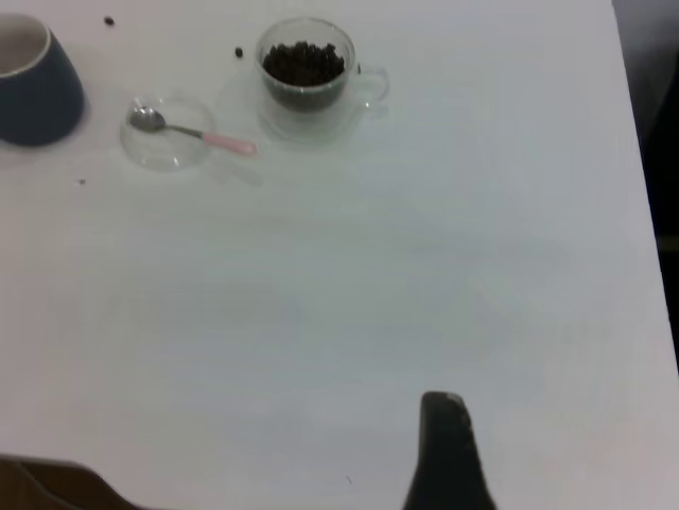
farther one between the spot at (258, 377) and the spot at (368, 75): The spot at (368, 75)
nearer of the spot at (225, 223) and the spot at (582, 73): The spot at (225, 223)
camera-to-spoon seen at (191, 132) distance: 60.0 centimeters
est. distance the spoon seen at (191, 132) to the spot at (627, 492): 46.3 centimeters
true distance the spot at (225, 223) to the spot at (368, 75): 21.9 centimeters
Euclidean distance the spot at (258, 377) to the spot at (589, 458): 24.9 centimeters
shallower of the spot at (316, 106) and the spot at (627, 492): The spot at (627, 492)
the spot at (589, 458) camera depth: 47.1 centimeters
